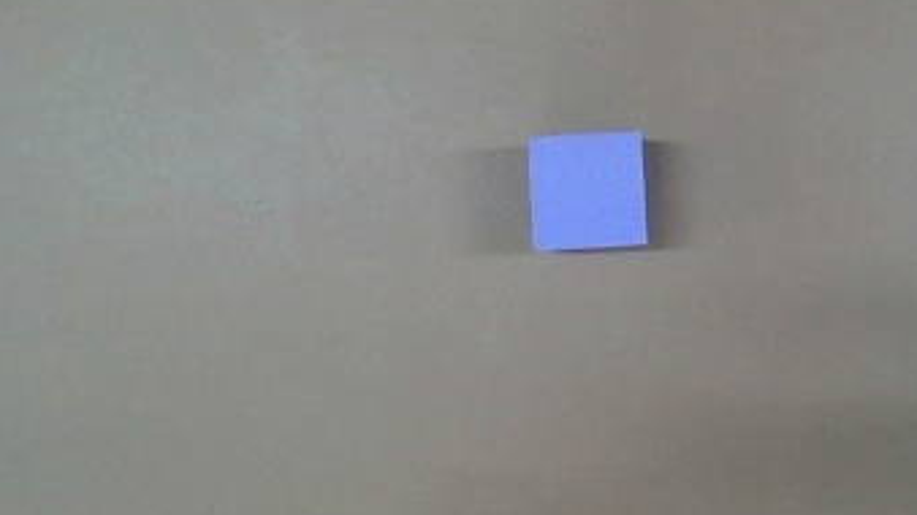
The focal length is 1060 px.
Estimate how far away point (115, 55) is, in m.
0.611
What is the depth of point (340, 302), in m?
0.617
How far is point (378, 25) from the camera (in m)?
0.612
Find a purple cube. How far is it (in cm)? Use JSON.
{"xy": [590, 174], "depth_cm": 55.7}
